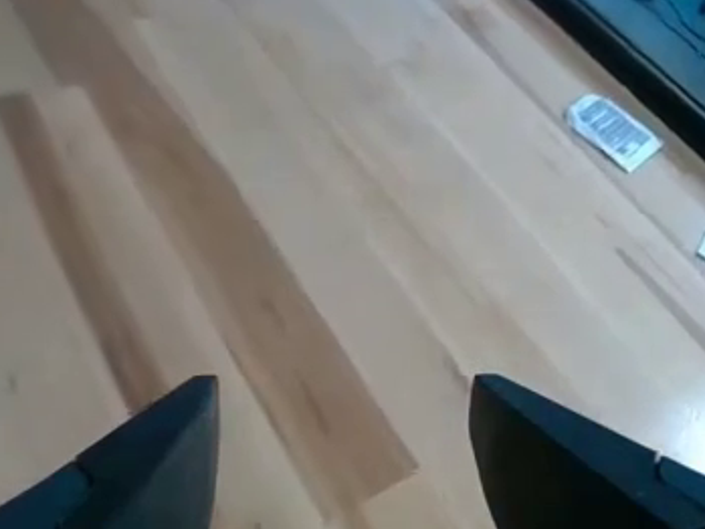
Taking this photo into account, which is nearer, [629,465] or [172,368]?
[629,465]

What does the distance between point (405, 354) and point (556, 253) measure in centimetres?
11.9

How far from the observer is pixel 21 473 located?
0.19 metres

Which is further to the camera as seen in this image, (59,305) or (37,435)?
(59,305)

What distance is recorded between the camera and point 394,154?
13.90 inches

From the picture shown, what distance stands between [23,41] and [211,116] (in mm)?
100

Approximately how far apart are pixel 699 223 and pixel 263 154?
0.872 feet

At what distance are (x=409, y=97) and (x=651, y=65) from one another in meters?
0.20

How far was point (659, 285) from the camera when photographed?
358 millimetres

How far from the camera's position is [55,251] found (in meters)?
0.25

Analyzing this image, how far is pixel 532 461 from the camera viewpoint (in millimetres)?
86

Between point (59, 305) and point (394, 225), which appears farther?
point (394, 225)

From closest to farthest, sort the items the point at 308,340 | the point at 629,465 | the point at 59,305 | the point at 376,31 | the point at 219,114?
the point at 629,465, the point at 59,305, the point at 308,340, the point at 219,114, the point at 376,31

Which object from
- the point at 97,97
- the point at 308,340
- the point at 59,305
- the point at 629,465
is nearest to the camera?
the point at 629,465

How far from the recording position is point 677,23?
3020mm

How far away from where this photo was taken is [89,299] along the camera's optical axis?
239mm

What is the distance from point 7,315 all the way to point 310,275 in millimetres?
121

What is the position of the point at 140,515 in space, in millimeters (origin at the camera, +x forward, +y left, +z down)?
(64, 22, 26)

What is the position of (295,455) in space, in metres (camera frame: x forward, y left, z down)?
(0.230, 0.020, 0.068)

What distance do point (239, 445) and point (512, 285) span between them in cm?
15.9

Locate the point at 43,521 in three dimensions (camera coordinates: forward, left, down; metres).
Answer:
(0.057, 0.029, 0.024)

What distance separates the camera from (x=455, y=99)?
405mm

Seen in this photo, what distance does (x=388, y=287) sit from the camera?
0.29m
